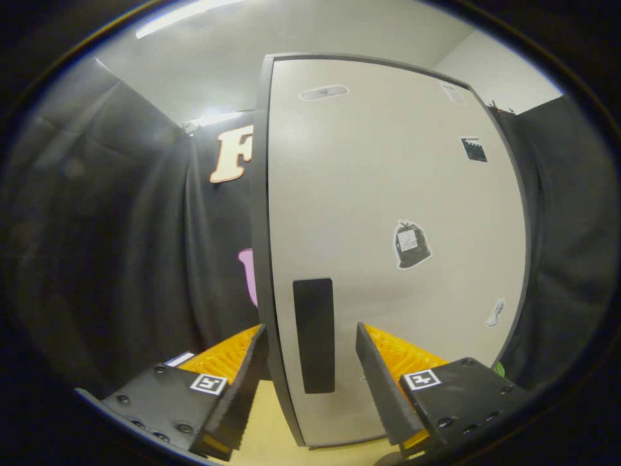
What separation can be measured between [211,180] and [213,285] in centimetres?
53.7

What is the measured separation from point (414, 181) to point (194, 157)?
1114 mm

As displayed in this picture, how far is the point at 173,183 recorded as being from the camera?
32.69 inches

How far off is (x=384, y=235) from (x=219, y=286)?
2.654 feet

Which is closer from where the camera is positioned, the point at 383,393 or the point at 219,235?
the point at 383,393

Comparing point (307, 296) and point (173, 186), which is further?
point (173, 186)

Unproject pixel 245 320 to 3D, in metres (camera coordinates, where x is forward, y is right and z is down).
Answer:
(0.773, -0.269, 0.409)

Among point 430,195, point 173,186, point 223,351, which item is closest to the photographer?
point 223,351

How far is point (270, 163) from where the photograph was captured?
7.75 inches

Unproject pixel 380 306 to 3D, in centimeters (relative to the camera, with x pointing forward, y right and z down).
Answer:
(17.6, 6.4, 7.7)

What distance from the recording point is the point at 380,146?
18.8 cm

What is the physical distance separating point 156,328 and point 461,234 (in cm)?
98.7

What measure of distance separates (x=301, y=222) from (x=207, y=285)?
809 millimetres

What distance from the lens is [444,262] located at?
0.558ft

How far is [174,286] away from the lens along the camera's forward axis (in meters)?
0.757

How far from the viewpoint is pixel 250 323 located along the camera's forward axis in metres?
0.770

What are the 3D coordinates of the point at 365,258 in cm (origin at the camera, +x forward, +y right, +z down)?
(17.9, 4.8, 2.5)

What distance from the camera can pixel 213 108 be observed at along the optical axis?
3.278 ft

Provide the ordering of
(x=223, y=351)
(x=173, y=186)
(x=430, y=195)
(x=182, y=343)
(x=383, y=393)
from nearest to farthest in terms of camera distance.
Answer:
(x=383, y=393) < (x=223, y=351) < (x=430, y=195) < (x=182, y=343) < (x=173, y=186)

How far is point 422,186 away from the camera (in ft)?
0.592

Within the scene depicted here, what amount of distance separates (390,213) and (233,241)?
746mm

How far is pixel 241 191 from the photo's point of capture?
838mm

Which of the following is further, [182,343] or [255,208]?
[182,343]
